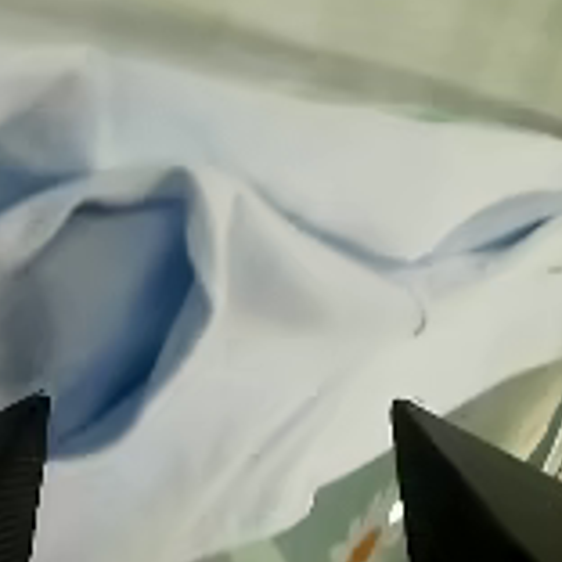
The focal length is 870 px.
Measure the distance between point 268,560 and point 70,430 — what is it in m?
0.22

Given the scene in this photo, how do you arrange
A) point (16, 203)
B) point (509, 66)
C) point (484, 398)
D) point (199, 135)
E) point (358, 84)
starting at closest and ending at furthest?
1. point (16, 203)
2. point (199, 135)
3. point (358, 84)
4. point (509, 66)
5. point (484, 398)

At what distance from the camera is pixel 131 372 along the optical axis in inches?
9.66

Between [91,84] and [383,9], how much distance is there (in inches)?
4.94

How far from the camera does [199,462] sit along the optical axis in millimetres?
315

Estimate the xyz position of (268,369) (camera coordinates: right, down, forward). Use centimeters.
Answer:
(-0.5, 3.3, 32.1)

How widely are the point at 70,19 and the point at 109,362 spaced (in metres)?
0.09

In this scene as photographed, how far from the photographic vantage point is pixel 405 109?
1.040ft

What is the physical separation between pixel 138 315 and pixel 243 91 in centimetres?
6.7

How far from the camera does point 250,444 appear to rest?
1.116ft

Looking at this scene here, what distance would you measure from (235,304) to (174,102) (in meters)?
0.08

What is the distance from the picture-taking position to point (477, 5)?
1.070 ft

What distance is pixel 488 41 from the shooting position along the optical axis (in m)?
0.35

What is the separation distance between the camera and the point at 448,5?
1.015ft

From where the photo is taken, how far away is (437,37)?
0.31 meters

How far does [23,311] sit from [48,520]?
0.09 metres

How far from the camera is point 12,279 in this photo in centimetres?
19.2

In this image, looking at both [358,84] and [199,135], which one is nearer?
[199,135]

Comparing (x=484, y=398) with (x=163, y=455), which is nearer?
(x=163, y=455)

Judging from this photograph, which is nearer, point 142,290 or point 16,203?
point 16,203

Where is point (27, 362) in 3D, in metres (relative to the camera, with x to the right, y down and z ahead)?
(-0.062, 0.020, 0.209)

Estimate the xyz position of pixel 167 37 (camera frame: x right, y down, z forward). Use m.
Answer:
(-0.027, -0.058, 0.206)

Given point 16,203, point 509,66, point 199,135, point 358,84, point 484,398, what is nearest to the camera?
point 16,203
